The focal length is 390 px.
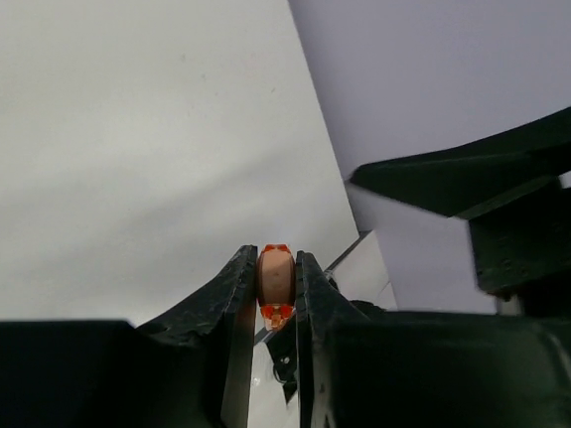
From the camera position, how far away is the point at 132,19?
475mm

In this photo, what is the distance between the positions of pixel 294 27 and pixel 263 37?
103 millimetres

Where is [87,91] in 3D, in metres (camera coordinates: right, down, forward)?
(-0.215, -0.133, 0.425)

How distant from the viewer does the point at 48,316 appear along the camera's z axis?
1.227 feet

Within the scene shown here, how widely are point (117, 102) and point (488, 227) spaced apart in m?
0.41

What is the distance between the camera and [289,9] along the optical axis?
72.1cm

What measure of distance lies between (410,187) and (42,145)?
1.205ft

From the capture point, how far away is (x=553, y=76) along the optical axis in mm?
567

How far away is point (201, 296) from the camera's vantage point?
97mm

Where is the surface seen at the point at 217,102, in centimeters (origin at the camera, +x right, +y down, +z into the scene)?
(-9.7, -16.1, 56.6)

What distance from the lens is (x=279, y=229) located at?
0.64 meters

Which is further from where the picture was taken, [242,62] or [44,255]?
[242,62]

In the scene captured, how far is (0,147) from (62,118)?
6.5 centimetres

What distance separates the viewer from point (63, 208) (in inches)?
15.51

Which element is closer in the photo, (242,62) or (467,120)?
(242,62)

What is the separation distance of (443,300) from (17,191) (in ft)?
2.55

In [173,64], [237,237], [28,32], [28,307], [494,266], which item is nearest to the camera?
[494,266]

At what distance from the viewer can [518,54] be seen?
1.906 ft

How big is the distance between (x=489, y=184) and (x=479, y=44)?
55.2 centimetres

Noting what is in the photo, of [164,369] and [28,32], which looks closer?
[164,369]

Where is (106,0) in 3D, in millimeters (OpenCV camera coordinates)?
(-207, -248, 452)

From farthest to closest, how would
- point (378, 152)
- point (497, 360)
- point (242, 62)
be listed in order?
1. point (378, 152)
2. point (242, 62)
3. point (497, 360)

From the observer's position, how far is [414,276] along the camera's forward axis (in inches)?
33.24
